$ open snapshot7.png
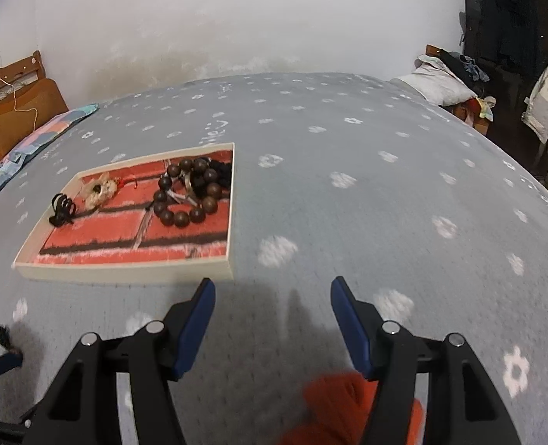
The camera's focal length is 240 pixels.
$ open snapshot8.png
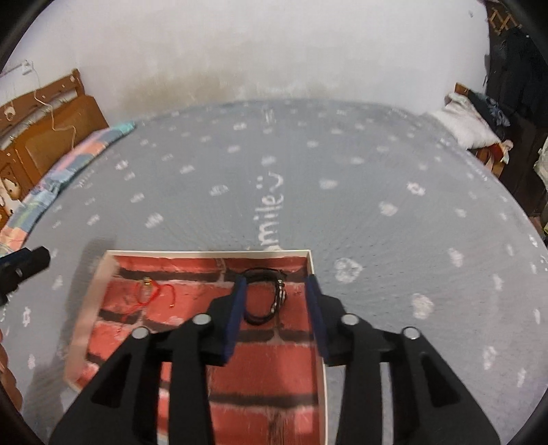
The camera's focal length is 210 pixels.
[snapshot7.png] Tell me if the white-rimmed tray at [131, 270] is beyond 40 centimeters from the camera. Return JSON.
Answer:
{"answer": false}
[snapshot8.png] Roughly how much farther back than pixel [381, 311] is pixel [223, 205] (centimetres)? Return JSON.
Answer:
{"answer_cm": 16.6}
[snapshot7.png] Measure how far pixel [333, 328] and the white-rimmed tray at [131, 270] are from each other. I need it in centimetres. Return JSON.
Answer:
{"answer_cm": 18.2}
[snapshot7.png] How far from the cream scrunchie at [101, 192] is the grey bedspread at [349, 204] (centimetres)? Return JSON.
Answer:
{"answer_cm": 36.5}
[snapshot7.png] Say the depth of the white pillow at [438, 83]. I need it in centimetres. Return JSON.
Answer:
{"answer_cm": 96.7}
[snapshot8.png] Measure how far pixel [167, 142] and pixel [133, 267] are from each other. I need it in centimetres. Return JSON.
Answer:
{"answer_cm": 56.8}
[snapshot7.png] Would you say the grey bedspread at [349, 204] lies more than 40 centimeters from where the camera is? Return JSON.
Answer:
{"answer": false}
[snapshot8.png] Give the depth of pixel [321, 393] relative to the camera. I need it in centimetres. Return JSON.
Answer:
{"answer_cm": 14.9}
